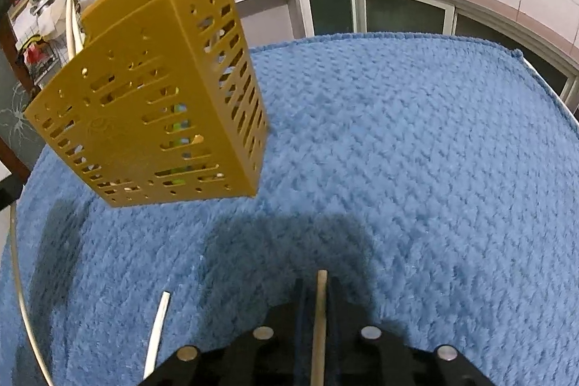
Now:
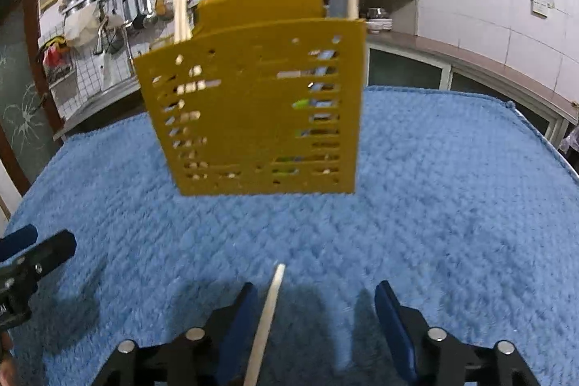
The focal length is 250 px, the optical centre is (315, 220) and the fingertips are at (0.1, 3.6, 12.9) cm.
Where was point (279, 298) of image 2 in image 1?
[165, 326]
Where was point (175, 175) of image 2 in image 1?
[98, 191]
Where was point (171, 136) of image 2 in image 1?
[76, 165]
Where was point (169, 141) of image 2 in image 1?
[77, 168]
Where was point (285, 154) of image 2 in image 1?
[162, 168]
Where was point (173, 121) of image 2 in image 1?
[71, 153]
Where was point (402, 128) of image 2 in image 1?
[354, 88]
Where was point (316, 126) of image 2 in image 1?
[176, 136]
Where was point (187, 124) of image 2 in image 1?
[81, 155]
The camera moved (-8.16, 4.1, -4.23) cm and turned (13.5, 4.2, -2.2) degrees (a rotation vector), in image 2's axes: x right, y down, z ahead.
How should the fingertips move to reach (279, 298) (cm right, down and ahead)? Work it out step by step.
Match in image 1: (165, 326)
Lens distortion: too large to triangulate
Depth ≈ 13.9 cm
Right of the camera ≈ -2.0 cm
Down from the camera ≈ 4.6 cm
From the fingertips = (right, down, depth) − fingertips = (-2.0, 4.6, 13.9) − (0.1, 3.6, 12.9) = (-2.1, 1.0, 1.0) cm
Would closing now pinch that exact spot? maybe
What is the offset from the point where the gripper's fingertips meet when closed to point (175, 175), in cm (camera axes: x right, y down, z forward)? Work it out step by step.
Match in image 1: (98, 191)
Lens distortion: too large to triangulate
Depth ≈ 18.2 cm
Right of the camera ≈ -11.6 cm
Down from the camera ≈ -3.7 cm
From the fingertips = (right, down, depth) − fingertips = (-11.6, -3.7, 18.2) − (0.1, 3.6, 12.9) = (-11.7, -7.3, 5.3) cm
Would closing now pinch that exact spot? no
